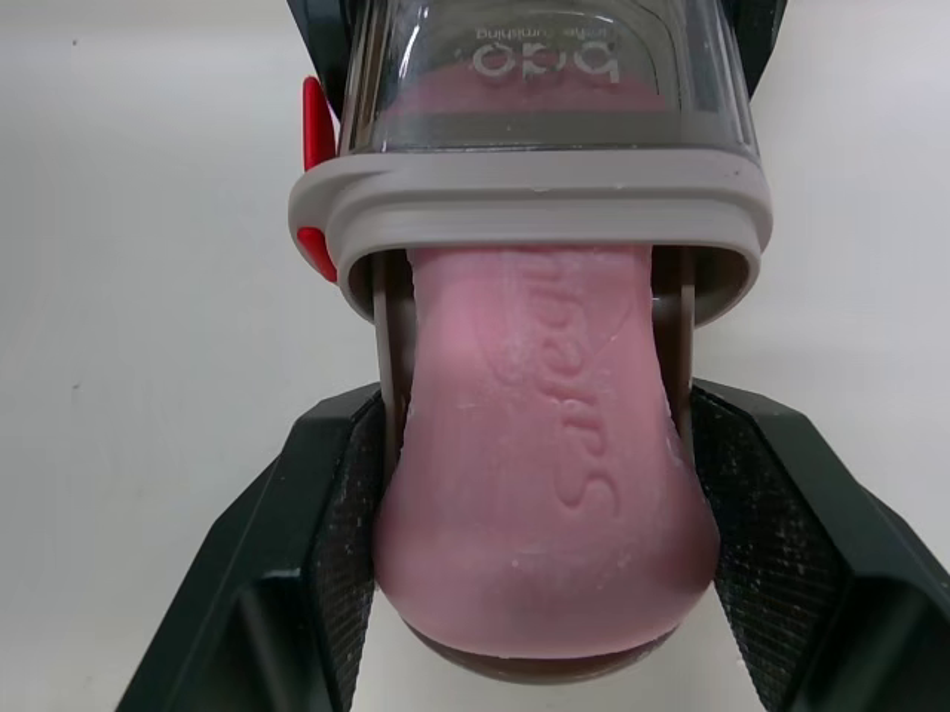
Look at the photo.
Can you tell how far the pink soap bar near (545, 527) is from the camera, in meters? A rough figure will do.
About 0.07 meters
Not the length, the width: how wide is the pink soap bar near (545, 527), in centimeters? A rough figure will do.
About 4 centimeters
